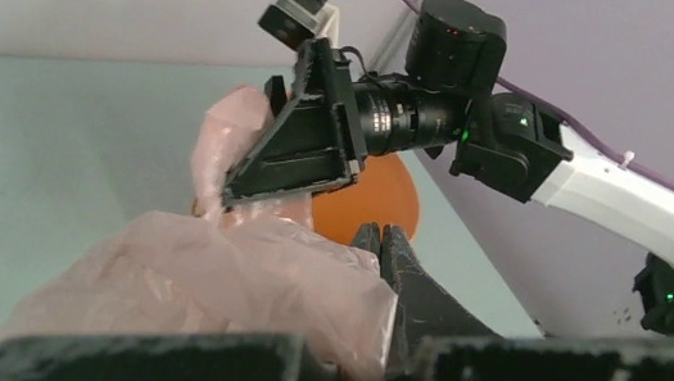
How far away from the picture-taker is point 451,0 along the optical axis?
1.307ft

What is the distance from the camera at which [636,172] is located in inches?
17.57

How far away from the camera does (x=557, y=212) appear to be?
0.98 metres

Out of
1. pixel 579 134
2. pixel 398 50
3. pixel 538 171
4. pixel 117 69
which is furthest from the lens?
pixel 398 50

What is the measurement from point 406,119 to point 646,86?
62.0cm

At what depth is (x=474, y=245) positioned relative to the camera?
3.366ft

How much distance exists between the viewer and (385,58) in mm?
1239

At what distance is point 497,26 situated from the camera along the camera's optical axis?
386mm

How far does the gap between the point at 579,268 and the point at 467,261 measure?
0.659ft

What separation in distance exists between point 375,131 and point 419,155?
770 mm

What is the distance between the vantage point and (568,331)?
0.99 meters

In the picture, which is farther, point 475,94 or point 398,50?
point 398,50

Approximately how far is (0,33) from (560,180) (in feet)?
2.48

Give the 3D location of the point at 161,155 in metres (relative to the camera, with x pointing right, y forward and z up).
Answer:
(-0.252, 0.823, 0.051)

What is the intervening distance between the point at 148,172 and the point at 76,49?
0.24 metres

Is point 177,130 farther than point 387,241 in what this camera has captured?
Yes

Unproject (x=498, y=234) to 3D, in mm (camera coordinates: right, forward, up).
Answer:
(324, 1080, -87)

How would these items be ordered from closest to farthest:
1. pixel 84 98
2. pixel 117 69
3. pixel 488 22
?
1. pixel 488 22
2. pixel 84 98
3. pixel 117 69

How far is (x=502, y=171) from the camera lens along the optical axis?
414 mm

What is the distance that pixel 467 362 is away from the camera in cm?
3.2

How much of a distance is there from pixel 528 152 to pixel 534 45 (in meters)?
0.64

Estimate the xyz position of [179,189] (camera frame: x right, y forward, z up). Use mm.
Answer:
(-220, 800, 3)

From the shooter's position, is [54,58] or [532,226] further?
[532,226]
